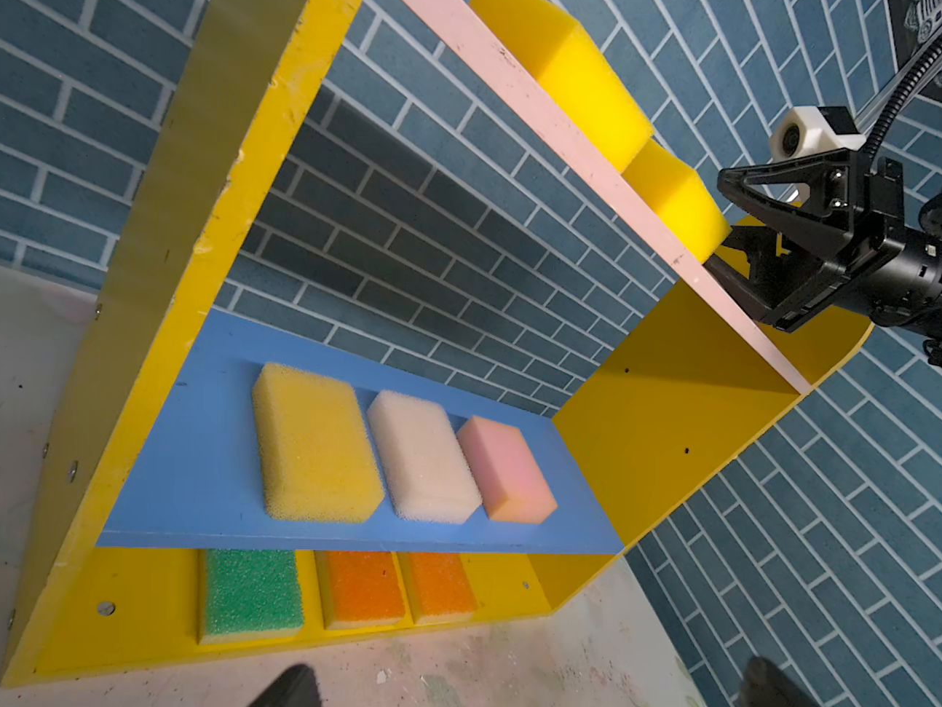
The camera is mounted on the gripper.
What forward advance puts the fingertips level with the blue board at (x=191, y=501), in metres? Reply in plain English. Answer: About 0.165 m.
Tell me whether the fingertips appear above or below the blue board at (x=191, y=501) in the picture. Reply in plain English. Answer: The fingertips appear below the blue board at (x=191, y=501) in the picture.
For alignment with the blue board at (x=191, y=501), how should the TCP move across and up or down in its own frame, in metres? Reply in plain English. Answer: The in-plane displacement from the gripper axis to the blue board at (x=191, y=501) amounts to 0.186 m to the left and 0.085 m down.
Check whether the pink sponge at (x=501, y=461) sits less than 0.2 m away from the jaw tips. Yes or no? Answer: no
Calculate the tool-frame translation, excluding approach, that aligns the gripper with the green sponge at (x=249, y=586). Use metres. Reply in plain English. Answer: The in-plane displacement from the gripper axis to the green sponge at (x=249, y=586) amounts to 0.211 m to the left and 0.206 m down.
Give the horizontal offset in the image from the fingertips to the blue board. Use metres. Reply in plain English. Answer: For the blue board: 0.186 m to the left.
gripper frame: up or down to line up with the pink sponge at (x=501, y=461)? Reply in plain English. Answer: For pointing at the pink sponge at (x=501, y=461), the required vertical shift in the end effector's frame is down.
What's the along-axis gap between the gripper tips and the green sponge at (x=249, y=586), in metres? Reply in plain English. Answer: Around 0.222 m to go.
